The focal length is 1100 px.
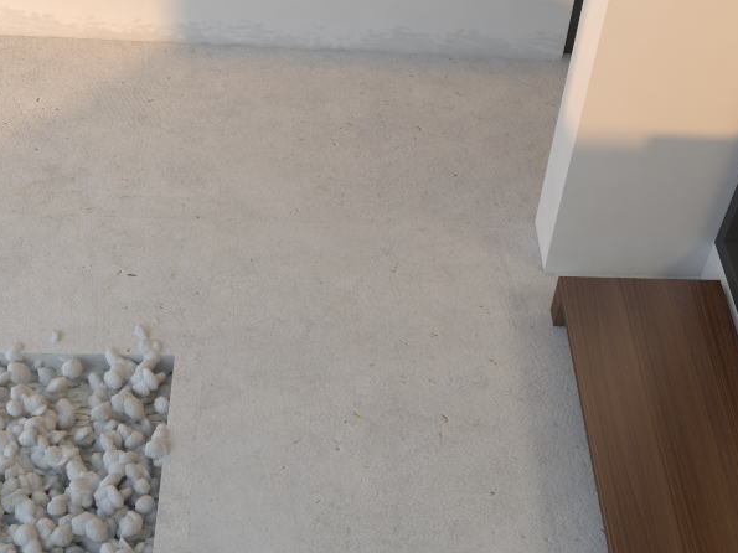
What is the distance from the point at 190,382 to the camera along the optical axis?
2155 mm

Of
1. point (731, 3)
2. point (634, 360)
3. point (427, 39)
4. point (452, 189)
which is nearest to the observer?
point (731, 3)

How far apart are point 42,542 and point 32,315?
0.54 m

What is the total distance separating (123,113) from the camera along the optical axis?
2.74m

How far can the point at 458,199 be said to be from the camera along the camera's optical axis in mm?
2590

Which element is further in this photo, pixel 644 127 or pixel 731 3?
pixel 644 127

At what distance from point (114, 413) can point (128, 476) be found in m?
0.20

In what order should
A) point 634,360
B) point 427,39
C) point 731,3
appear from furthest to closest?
point 427,39, point 634,360, point 731,3

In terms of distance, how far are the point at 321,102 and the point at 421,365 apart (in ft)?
2.92

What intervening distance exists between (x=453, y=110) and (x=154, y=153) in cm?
75

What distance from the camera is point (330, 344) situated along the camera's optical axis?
2246 millimetres

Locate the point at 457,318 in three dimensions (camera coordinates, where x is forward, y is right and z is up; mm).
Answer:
(2317, 186, -88)

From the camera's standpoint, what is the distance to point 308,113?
2790mm

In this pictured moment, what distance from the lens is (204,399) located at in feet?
6.97

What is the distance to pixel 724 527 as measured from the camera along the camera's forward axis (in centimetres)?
185

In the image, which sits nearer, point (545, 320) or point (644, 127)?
point (644, 127)

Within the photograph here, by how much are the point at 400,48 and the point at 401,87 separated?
0.15 meters

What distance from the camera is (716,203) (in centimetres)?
230

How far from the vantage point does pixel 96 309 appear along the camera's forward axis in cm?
228

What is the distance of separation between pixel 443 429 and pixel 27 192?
110 cm

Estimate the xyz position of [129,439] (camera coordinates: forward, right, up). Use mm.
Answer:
(2049, -446, -305)

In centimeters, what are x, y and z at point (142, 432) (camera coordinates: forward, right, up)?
(211, -44, -30)

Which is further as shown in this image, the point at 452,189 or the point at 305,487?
the point at 452,189
